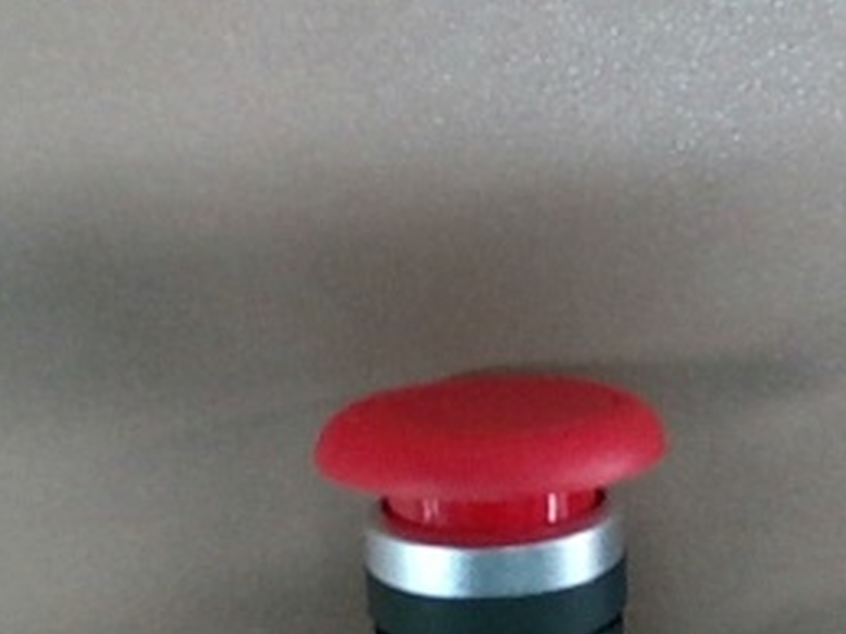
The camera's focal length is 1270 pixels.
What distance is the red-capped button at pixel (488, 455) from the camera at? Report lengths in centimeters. 13.0 centimeters
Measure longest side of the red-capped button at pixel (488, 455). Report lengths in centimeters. 3.6 centimeters
